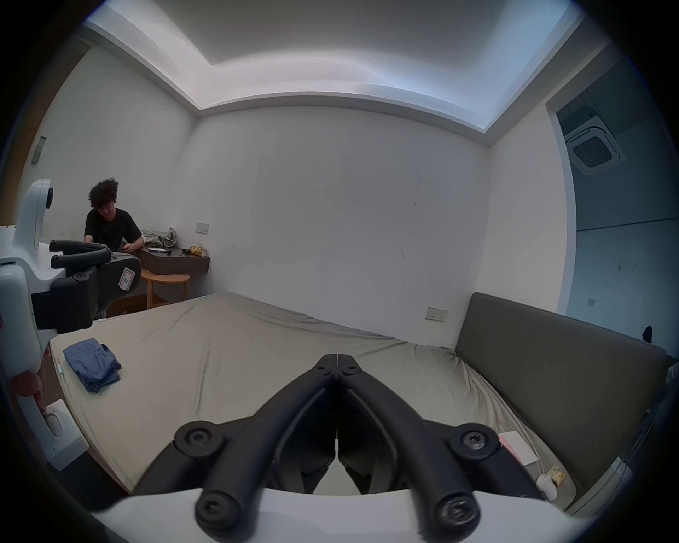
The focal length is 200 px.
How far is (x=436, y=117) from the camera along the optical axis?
4.061ft

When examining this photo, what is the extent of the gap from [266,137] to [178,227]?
1.297m

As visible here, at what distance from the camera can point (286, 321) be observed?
131.0 centimetres

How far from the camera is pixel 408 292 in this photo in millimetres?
1443

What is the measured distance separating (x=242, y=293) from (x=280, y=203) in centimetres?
82.3

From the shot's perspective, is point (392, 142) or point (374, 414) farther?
point (392, 142)

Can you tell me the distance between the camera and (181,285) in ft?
4.217

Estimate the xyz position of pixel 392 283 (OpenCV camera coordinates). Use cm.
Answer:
(39.3, 8.7, 145.4)

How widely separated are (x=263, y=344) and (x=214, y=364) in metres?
0.311

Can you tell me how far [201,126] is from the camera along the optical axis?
62.86 inches

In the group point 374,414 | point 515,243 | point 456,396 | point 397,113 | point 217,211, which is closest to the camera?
point 374,414

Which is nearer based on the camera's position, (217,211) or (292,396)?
(292,396)

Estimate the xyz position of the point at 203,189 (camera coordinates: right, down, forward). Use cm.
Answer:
(-136.1, -82.5, 160.6)

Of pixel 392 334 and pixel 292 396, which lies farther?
pixel 392 334

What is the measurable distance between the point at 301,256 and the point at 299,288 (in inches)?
9.83

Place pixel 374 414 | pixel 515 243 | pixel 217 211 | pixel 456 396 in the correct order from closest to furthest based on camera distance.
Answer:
pixel 374 414 < pixel 456 396 < pixel 515 243 < pixel 217 211

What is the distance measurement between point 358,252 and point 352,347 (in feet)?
2.228

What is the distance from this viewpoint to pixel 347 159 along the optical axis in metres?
1.449

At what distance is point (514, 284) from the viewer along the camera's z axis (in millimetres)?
930

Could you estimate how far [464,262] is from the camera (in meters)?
1.385

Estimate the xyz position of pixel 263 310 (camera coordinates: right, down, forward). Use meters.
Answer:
(-0.564, 0.285, 1.398)

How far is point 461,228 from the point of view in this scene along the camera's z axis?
4.519 feet

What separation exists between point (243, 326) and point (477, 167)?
217.2 centimetres
